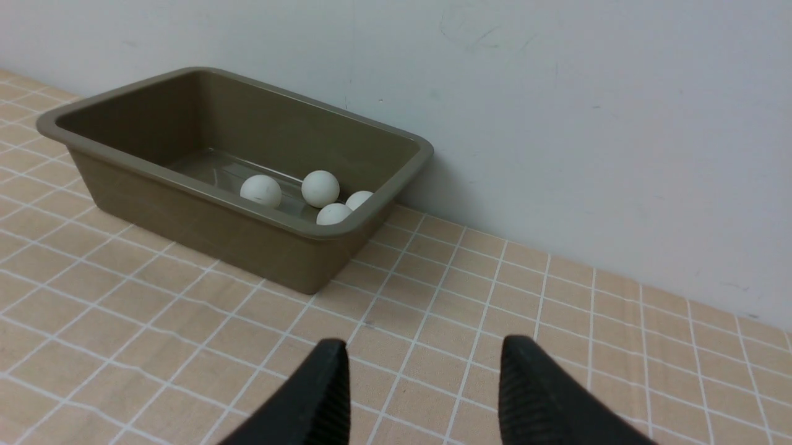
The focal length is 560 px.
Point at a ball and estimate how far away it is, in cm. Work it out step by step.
Pixel: (320, 183)
Edge pixels: (303, 197), (336, 180)
Size in pixels = √((336 − 303)² + (197 − 180)²) = 37 px
True size ≈ 4.0 cm
Depth = focal length × true size ÷ size in pixels = 560 × 4.0 ÷ 37 = 60.5 cm
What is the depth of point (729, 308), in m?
0.578
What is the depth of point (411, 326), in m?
0.477
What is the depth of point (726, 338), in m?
0.538
